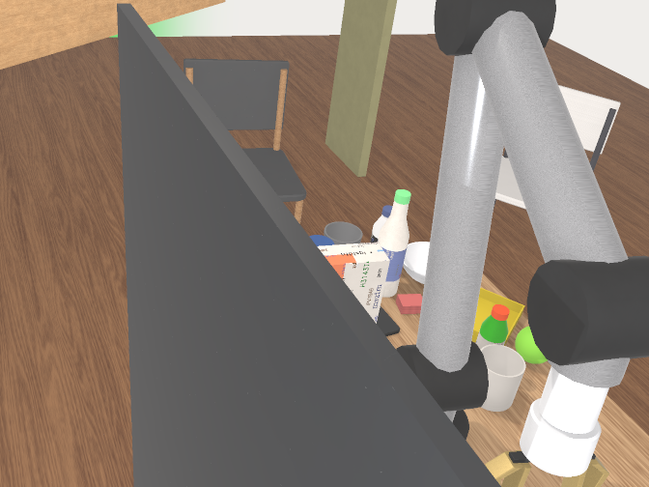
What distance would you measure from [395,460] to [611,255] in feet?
1.229

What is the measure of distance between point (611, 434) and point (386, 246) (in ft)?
1.726

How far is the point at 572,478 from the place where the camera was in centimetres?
82.2

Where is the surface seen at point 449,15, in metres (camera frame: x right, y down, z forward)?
(0.158, -0.287, 0.879)

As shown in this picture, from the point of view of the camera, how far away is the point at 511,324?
1.413m

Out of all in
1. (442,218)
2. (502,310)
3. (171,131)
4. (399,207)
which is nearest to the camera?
(171,131)

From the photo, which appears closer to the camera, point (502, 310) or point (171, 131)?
point (171, 131)

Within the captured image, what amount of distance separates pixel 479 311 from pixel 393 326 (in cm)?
20.4

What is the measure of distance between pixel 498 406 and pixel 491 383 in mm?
53

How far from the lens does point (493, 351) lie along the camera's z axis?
1.233 m

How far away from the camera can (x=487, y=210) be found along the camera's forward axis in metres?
0.949

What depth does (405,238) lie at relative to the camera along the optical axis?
53.95 inches

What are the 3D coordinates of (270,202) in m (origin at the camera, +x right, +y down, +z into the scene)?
(-0.047, -0.036, 0.612)

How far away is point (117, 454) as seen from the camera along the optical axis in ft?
7.122

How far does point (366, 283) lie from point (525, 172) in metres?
0.470

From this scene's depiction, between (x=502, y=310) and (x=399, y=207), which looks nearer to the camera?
(x=502, y=310)

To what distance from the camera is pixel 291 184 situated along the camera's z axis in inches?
110.04

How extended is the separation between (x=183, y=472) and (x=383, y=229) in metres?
0.584

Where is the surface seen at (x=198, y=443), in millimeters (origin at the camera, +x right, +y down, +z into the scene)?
(-173, 274, 962)

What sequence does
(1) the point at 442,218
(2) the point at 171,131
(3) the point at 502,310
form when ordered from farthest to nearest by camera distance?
(3) the point at 502,310 → (1) the point at 442,218 → (2) the point at 171,131

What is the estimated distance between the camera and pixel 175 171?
2.833 feet

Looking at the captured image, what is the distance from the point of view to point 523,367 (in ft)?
3.888
